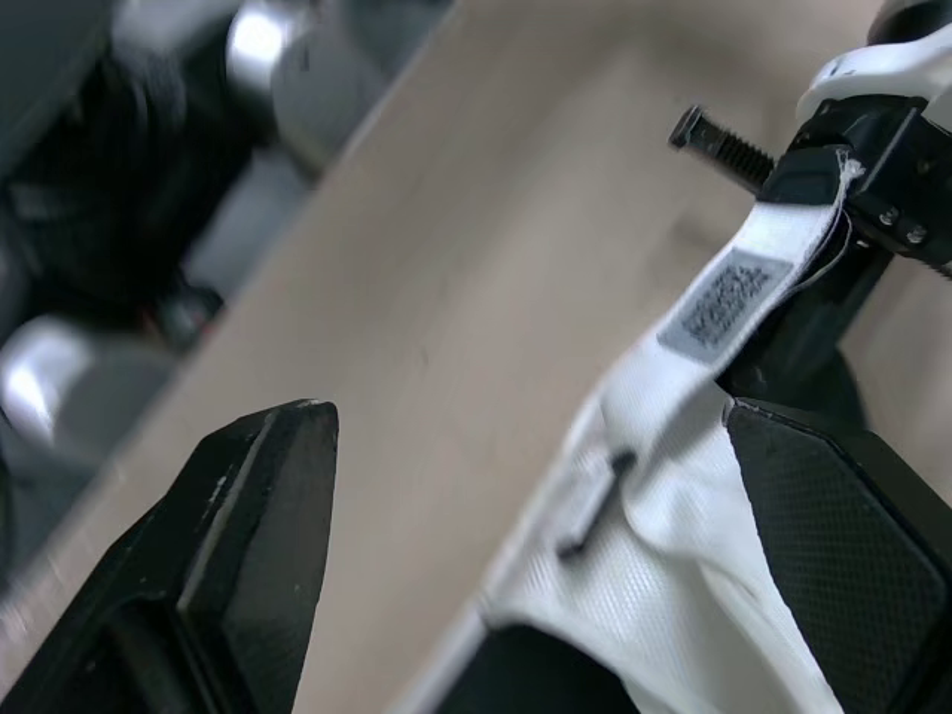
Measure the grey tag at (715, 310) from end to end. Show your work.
Physical size ≈ 3.7 cm
Opposite edges: (681, 353), (761, 256)
Size in the image = sqrt((761 - 681)^2 + (353 - 256)^2) = 126 px
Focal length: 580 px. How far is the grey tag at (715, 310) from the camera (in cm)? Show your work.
Depth = focal length * physical size / size in the image = 580 * 3.7 / 126 = 17.0 cm
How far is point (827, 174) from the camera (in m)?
0.165
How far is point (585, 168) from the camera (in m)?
0.234
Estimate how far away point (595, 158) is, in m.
0.235
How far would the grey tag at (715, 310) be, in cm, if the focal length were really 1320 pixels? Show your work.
Depth = focal length * physical size / size in the image = 1320 * 3.7 / 126 = 38.8 cm
